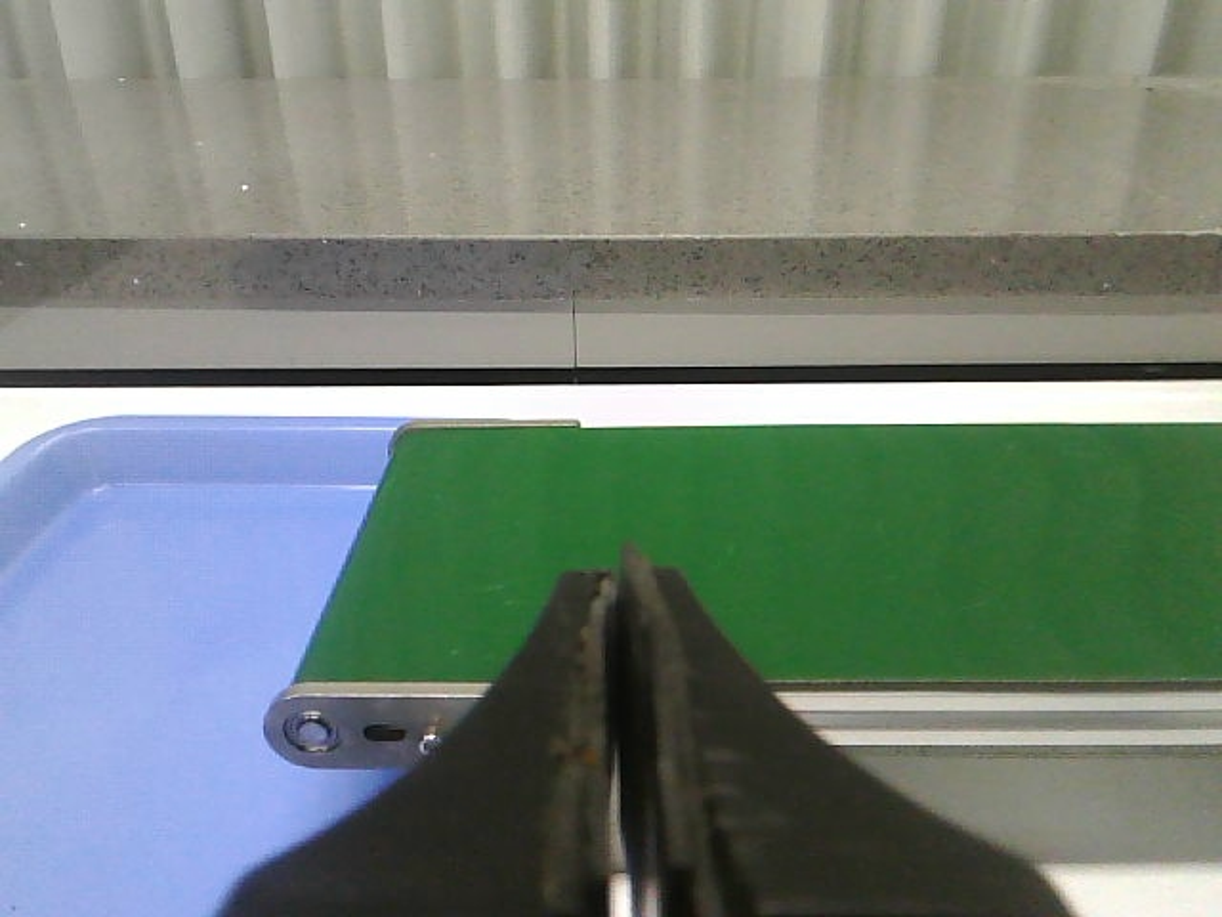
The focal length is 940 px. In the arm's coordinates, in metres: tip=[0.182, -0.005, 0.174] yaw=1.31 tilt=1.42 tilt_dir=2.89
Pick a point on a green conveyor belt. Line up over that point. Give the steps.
Green conveyor belt: at (850, 553)
Going straight down, the gripper lands: below the image
Error right in the image ≈ 0.077 m
Error up in the image ≈ 0.164 m
Image right, in the arm's axes = (cos(yaw), sin(yaw)) = (cos(1.31), sin(1.31)) = (0.258, 0.966)
Image up, in the arm's axes = (-sin(yaw), cos(yaw)) = (-0.966, 0.258)
Move = error right × image right + error up × image up = 0.077 × (0.258, 0.966) + 0.164 × (-0.966, 0.258) = (-0.139, 0.117) m
New position = tip + move = (0.182, -0.005) + (-0.139, 0.117) = (0.043, 0.112) m
Length of the move = √((-0.139)² + 0.117²) = 0.182 m
Lined up already (within 0.02 m)? 0.182 ≥ 0.02, so no
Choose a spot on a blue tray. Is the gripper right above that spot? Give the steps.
Blue tray: at (172, 545)
Going straight down, the gripper lands: below the image
Error right in the image ≈ -0.201 m
Error up in the image ≈ 0.264 m
Image right, in the arm's axes = (cos(yaw), sin(yaw)) = (cos(1.31), sin(1.31)) = (0.258, 0.966)
Image up, in the arm's axes = (-sin(yaw), cos(yaw)) = (-0.966, 0.258)
Move = error right × image right + error up × image up = -0.201 × (0.258, 0.966) + 0.264 × (-0.966, 0.258) = (-0.307, -0.126) m
New position = tip + move = (0.182, -0.005) + (-0.307, -0.126) = (-0.125, -0.131) m
Length of the move = √((-0.307)² + (-0.126)²) = 0.332 m
Lined up (within 0.02 m)? 0.332 ≥ 0.02, so no
